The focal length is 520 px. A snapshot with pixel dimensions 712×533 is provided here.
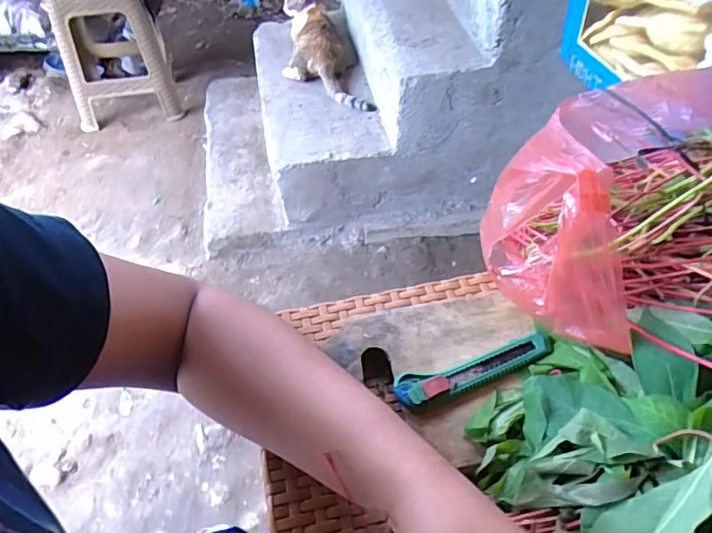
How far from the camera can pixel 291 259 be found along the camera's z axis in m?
1.55

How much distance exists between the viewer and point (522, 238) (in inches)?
17.24

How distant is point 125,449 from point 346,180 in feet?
2.84

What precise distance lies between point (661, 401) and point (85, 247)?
394mm

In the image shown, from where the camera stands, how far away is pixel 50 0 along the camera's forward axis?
1847mm

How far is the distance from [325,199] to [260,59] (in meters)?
0.64

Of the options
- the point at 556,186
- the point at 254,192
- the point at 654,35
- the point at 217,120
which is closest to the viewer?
the point at 556,186

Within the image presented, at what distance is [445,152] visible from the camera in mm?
1427

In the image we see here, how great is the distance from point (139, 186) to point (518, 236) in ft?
5.58

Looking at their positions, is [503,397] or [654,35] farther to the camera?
[654,35]

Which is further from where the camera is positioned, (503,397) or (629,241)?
(503,397)

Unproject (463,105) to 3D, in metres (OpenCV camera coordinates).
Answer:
(0.274, -0.413, 1.326)

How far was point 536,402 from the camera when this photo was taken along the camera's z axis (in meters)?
0.40

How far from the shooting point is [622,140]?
432 mm

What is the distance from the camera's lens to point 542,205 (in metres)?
0.38

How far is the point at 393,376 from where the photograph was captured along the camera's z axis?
445 millimetres

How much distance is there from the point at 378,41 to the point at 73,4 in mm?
1126

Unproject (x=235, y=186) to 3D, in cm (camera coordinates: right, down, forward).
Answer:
(-39.5, -26.3, 169.5)

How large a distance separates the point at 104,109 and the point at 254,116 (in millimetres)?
653

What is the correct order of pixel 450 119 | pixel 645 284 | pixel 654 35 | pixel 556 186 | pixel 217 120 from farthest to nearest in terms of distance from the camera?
1. pixel 217 120
2. pixel 450 119
3. pixel 654 35
4. pixel 645 284
5. pixel 556 186

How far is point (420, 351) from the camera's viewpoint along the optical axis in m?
0.46

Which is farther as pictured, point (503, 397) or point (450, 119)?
point (450, 119)

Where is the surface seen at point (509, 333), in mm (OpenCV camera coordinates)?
(138, 61, 466)
